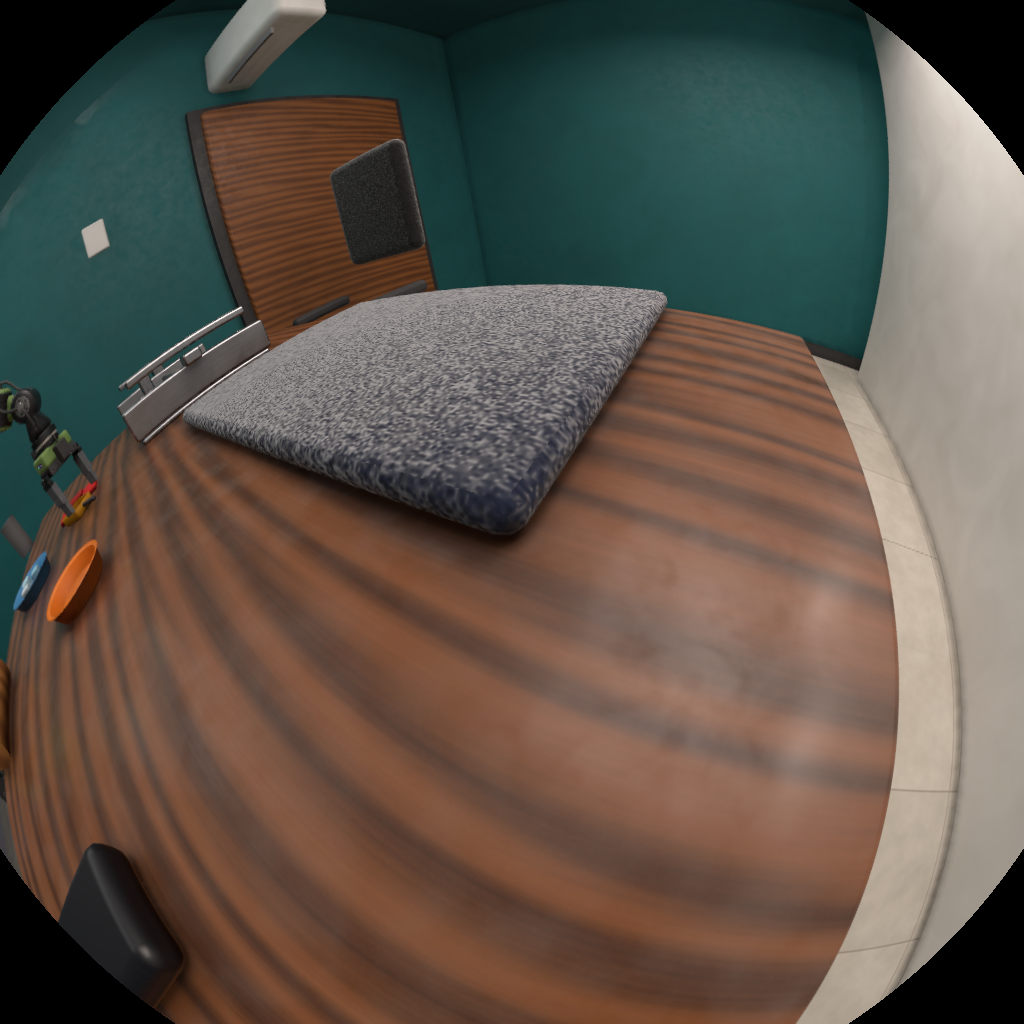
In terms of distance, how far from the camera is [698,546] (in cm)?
18.1

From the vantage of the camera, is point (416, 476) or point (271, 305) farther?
point (271, 305)

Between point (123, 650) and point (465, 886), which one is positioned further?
point (123, 650)

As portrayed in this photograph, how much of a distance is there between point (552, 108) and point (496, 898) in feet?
11.945

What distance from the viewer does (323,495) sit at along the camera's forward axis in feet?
0.849

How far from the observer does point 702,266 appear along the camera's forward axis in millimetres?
2134

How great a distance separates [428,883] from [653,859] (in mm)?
84

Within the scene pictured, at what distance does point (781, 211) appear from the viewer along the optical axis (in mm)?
1481

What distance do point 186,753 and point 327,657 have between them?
119 millimetres

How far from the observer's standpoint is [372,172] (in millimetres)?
1006

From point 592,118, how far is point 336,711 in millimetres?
3451

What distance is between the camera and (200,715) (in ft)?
0.446

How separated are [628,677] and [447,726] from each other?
79 millimetres

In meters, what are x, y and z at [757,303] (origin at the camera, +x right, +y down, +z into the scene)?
(1.899, -1.613, 2.093)

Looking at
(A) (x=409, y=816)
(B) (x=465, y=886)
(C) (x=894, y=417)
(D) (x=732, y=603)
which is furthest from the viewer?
(C) (x=894, y=417)

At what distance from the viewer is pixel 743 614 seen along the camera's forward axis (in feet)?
0.487

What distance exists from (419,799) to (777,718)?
0.151m

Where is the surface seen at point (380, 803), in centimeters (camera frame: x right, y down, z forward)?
(-5.4, 11.9, 11.1)

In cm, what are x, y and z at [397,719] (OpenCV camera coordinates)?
(-5.0, 9.0, 13.8)

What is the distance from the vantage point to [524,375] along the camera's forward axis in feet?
0.912

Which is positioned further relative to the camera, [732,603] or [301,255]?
[301,255]

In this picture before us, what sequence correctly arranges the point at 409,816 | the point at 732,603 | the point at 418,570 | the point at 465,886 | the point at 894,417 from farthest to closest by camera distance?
the point at 894,417 > the point at 418,570 > the point at 732,603 > the point at 409,816 > the point at 465,886

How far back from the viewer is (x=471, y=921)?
0.241 feet
